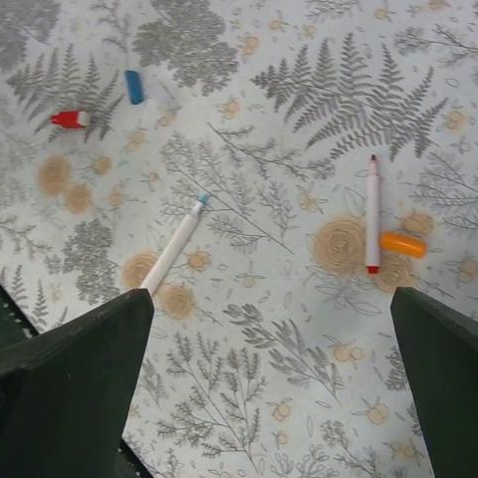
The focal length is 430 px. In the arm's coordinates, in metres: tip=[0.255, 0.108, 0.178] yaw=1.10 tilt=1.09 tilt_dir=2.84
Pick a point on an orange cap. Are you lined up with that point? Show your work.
Orange cap: at (397, 243)
Going straight down, the gripper lands at: (347, 311)
Error right in the image: about 0.038 m
Error up in the image: about 0.046 m
Image right, in the arm's axes = (cos(yaw), sin(yaw)) = (cos(1.10), sin(1.10)) = (0.454, 0.891)
Image up, in the arm's axes = (-sin(yaw), cos(yaw)) = (-0.891, 0.454)
Move = error right * image right + error up * image up = 0.038 * (0.454, 0.891) + 0.046 * (-0.891, 0.454) = (-0.024, 0.055) m
New position = tip + move = (0.255, 0.108) + (-0.024, 0.055) = (0.231, 0.163) m
Distance to move = sqrt((-0.024)^2 + 0.055^2) = 0.060 m
Lined up (within 0.02 m)? 0.060 >= 0.02, so no
